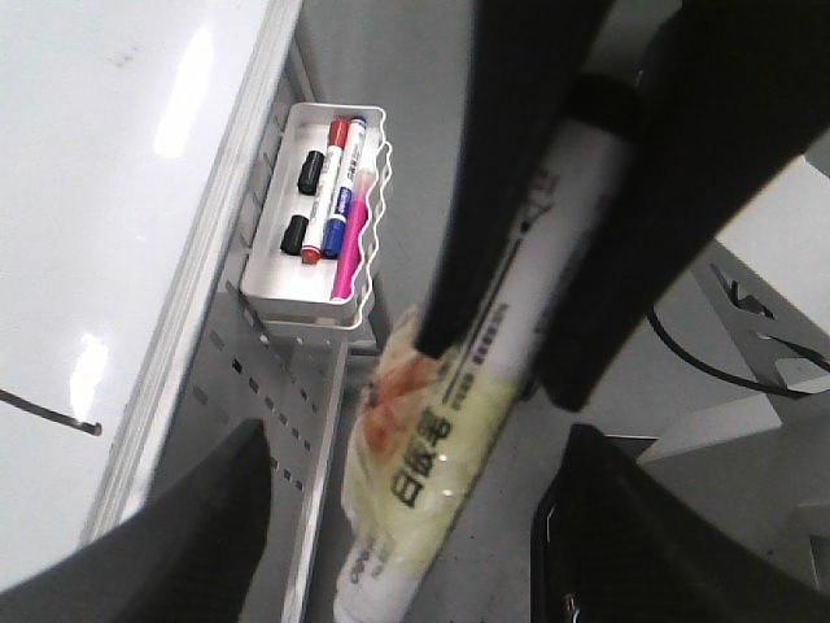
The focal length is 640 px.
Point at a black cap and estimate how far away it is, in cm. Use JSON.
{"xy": [295, 232], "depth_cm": 51.5}
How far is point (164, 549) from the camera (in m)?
0.07
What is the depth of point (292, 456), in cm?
62.6
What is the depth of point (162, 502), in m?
0.08
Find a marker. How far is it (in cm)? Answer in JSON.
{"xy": [339, 129], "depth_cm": 57.2}
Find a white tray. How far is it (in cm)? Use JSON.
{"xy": [289, 291], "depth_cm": 49.2}
